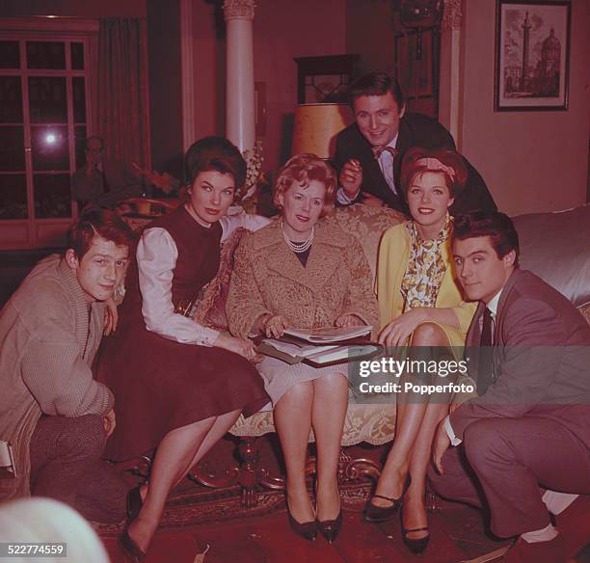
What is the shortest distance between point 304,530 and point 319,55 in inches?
242

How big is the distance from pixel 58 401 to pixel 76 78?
7.01 metres

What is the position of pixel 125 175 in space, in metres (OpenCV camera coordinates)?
(-1.83, -1.14, 7.70)

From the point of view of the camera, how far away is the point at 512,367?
79.6 inches

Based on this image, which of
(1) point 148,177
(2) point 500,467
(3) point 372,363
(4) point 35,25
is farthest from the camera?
(4) point 35,25

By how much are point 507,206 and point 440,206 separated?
3.28 m

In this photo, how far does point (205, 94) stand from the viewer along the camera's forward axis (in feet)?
22.2

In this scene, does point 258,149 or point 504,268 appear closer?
point 504,268

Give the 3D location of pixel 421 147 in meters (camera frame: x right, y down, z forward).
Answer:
(0.50, -0.53, 2.79)

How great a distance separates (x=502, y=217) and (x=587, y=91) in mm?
3806

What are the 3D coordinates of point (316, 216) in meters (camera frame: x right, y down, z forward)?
(0.08, -0.23, 2.47)

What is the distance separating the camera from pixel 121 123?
8.21m

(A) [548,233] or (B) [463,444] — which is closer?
(B) [463,444]

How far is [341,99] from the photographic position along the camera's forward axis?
6773 mm

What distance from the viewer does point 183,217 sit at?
241 cm

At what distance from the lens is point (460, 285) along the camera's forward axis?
7.98 ft

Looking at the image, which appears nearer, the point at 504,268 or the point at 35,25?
the point at 504,268

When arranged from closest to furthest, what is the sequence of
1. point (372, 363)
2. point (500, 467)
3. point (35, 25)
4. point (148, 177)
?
point (500, 467)
point (372, 363)
point (148, 177)
point (35, 25)

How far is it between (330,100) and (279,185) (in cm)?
468

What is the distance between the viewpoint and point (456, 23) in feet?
16.9

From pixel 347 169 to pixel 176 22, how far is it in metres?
4.59

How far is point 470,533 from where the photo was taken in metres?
2.31

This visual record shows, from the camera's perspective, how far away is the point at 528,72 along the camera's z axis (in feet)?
17.1
